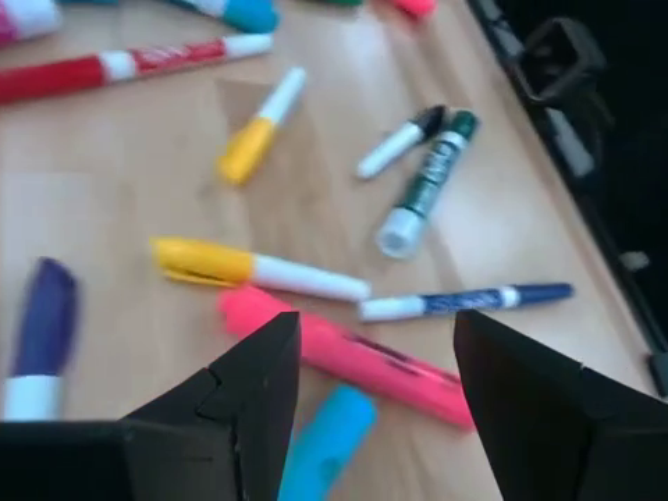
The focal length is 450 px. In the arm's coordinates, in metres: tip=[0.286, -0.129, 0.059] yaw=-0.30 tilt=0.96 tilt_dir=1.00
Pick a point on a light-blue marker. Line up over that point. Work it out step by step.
Light-blue marker: at (326, 446)
Going straight down, the gripper lands at: (297, 404)
Error right in the picture ≈ 0.006 m
Error up in the picture ≈ -0.017 m
Picture right, in the arm's axes = (cos(yaw), sin(yaw)) = (cos(-0.30), sin(-0.30)) = (0.955, -0.296)
Picture up, in the arm's axes = (-sin(yaw), cos(yaw)) = (0.296, 0.955)
Move = error right · picture right + error up · picture up = 0.006 · (0.955, -0.296) + (-0.017) · (0.296, 0.955) = (0.001, -0.018) m
Target = tip + move = (0.286, -0.129) + (0.001, -0.018) = (0.287, -0.147) m
Length of the move = √(0.001² + (-0.018)²) = 0.018 m
Lined up before moving (within 0.02 m)? 0.018 < 0.02, so yes
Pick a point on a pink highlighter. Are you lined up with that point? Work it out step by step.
Pink highlighter: at (366, 358)
Going straight down, the gripper lands at: (297, 404)
Error right in the picture ≈ 0.022 m
Error up in the picture ≈ 0.015 m
Picture right, in the arm's axes = (cos(yaw), sin(yaw)) = (cos(-0.30), sin(-0.30)) = (0.955, -0.296)
Picture up, in the arm's axes = (-sin(yaw), cos(yaw)) = (0.296, 0.955)
Move = error right · picture right + error up · picture up = 0.022 · (0.955, -0.296) + 0.015 · (0.296, 0.955) = (0.025, 0.008) m
Target = tip + move = (0.286, -0.129) + (0.025, 0.008) = (0.311, -0.121) m
Length of the move = √(0.025² + 0.008²) = 0.026 m
Lined up (within 0.02 m)? 0.026 ≥ 0.02, so no
